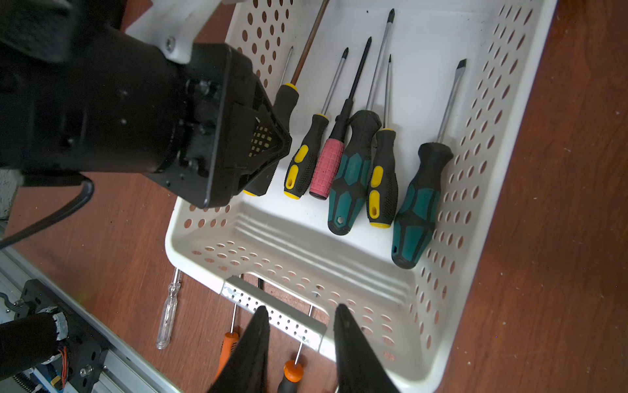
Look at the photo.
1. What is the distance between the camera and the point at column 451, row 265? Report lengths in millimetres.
136 millimetres
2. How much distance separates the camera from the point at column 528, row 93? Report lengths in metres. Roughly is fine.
0.12 metres
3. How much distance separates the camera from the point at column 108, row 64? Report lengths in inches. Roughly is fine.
3 inches
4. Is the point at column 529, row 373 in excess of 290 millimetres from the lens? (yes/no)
no
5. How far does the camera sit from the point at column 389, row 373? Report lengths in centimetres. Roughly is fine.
13 centimetres
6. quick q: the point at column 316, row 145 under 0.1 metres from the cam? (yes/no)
no
